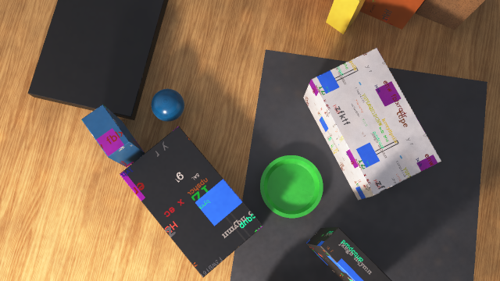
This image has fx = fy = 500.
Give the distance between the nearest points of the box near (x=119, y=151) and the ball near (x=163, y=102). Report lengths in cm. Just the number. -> 4.0
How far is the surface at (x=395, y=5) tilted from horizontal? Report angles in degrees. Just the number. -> 90
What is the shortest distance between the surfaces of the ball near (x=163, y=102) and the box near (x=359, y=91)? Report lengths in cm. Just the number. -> 15.8
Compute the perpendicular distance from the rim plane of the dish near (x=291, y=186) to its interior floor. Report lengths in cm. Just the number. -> 1.0
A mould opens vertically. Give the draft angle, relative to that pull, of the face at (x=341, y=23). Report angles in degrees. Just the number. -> 0
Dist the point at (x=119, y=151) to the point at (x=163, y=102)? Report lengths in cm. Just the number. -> 9.1
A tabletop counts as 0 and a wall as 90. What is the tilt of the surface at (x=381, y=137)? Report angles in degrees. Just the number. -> 0
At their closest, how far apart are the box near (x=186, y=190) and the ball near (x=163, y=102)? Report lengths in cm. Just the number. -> 1.6
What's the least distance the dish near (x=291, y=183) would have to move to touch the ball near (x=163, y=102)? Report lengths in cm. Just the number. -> 13.0
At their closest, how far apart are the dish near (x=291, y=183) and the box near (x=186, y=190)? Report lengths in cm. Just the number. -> 2.1
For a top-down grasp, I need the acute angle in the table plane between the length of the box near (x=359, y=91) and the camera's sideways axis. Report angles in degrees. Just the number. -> 64
